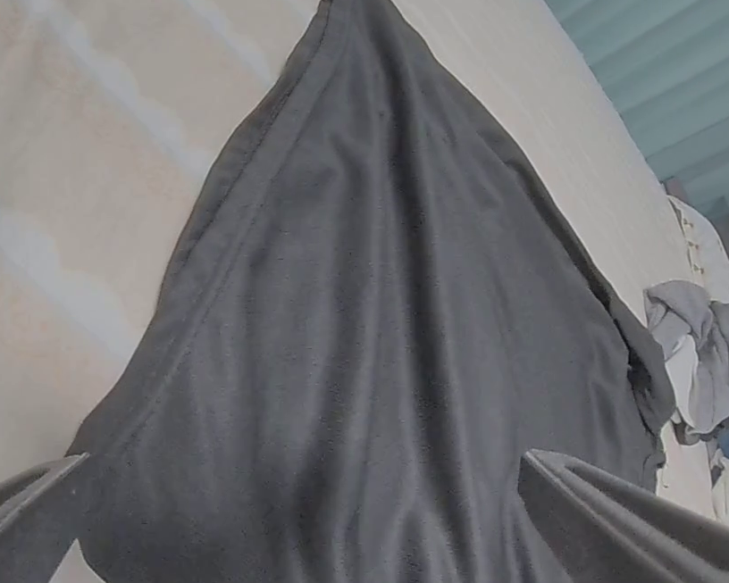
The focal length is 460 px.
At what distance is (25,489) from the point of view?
7.1 cm

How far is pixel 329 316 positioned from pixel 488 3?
0.61 m

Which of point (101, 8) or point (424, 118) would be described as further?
point (424, 118)

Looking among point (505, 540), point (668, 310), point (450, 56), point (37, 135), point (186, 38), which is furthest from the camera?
point (668, 310)

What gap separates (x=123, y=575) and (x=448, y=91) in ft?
1.17

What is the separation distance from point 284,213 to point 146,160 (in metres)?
0.06

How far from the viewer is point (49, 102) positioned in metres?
0.13

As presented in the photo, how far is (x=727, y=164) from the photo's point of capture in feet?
4.91

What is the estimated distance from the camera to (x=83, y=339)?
12.7cm

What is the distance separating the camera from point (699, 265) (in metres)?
1.15

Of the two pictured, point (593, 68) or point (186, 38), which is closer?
point (186, 38)

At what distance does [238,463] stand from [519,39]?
28.00 inches

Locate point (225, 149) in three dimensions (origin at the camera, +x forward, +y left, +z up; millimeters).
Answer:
(182, 58, 59)

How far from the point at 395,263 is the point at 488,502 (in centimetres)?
13.6

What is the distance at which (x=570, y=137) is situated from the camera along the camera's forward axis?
62.2cm

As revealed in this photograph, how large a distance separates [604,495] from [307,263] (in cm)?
14.3

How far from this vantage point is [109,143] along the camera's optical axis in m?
0.15

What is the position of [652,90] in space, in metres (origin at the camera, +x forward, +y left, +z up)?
(1.401, -1.025, 0.666)

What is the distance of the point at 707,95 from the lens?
1340 millimetres

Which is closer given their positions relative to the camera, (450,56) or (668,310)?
(450,56)

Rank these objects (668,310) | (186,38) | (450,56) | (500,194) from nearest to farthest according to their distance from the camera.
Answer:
(186,38)
(500,194)
(450,56)
(668,310)

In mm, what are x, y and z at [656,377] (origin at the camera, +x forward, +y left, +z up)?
(459, -312, -96)

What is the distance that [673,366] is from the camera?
573mm
